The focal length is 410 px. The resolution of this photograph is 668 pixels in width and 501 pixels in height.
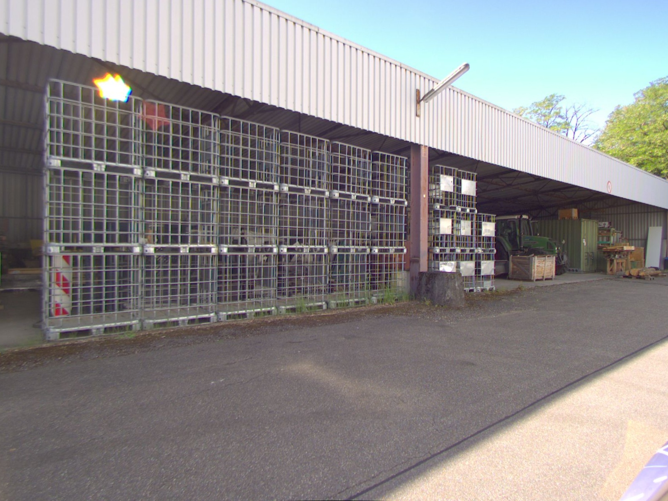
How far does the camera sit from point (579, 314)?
873 centimetres

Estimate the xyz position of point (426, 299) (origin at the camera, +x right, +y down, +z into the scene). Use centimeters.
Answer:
(224, 115, 1000)

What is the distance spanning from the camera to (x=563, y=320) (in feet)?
26.1

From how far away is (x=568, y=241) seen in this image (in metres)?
19.5

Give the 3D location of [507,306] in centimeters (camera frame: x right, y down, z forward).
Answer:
(409, 127, 973)

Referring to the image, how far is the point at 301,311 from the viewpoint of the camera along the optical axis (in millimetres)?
8143

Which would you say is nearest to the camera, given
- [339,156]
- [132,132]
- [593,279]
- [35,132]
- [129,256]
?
[132,132]

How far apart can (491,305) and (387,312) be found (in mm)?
2879

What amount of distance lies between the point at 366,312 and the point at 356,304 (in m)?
0.69

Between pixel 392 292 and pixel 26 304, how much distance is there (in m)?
7.95

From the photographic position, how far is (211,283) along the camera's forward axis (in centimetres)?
705

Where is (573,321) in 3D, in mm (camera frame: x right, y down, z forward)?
(4551, 1296, 7846)

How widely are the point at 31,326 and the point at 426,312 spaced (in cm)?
700

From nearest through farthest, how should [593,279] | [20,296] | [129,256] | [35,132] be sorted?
[129,256]
[20,296]
[35,132]
[593,279]

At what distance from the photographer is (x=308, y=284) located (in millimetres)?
9518

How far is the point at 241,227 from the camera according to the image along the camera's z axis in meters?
8.94

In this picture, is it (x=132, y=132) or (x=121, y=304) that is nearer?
(x=132, y=132)

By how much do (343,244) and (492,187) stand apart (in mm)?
19561

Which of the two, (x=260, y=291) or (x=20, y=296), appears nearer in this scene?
(x=260, y=291)

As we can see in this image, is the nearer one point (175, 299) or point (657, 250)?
point (175, 299)

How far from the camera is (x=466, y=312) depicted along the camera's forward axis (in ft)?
28.1

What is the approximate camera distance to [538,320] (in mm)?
7885

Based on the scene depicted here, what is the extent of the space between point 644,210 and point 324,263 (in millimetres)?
29966
